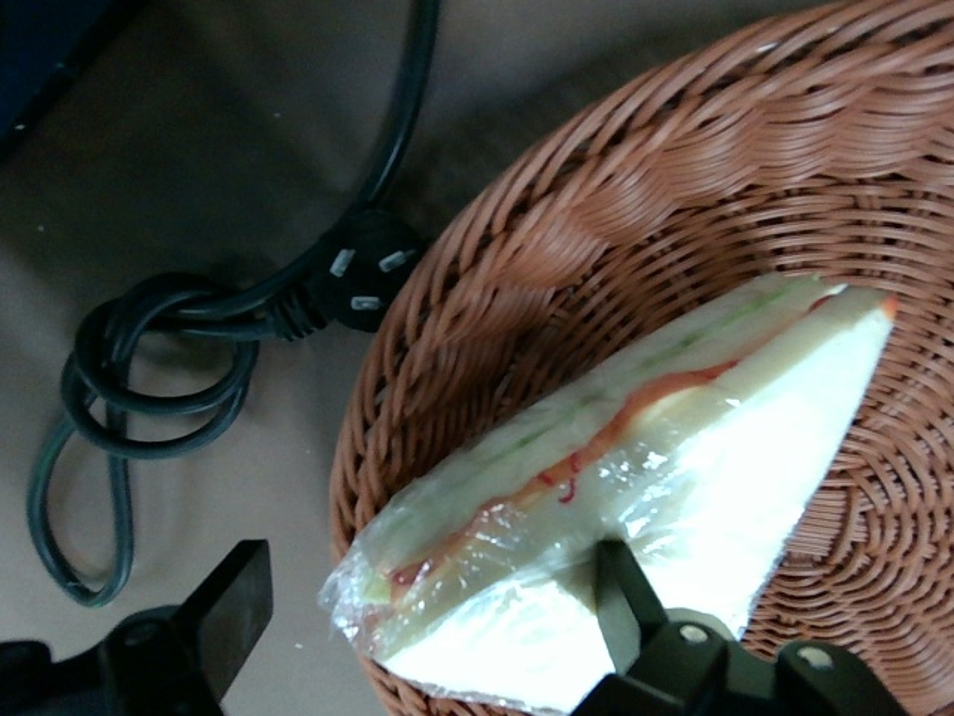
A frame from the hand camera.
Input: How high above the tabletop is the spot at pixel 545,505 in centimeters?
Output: 8.2 cm.
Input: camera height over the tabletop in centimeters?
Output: 19.4 cm.
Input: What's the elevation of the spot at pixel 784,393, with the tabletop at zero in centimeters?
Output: 6.9 cm.
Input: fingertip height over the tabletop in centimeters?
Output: 5.9 cm.
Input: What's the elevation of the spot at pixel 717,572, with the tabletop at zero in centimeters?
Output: 6.9 cm.
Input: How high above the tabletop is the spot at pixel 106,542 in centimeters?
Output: 0.0 cm.
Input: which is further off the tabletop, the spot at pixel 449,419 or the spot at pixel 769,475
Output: The spot at pixel 769,475.
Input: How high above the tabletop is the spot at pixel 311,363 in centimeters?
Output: 0.0 cm.
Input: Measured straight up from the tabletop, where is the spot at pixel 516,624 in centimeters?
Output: 8.9 cm.
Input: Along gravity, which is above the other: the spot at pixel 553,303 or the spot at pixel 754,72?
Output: The spot at pixel 754,72.
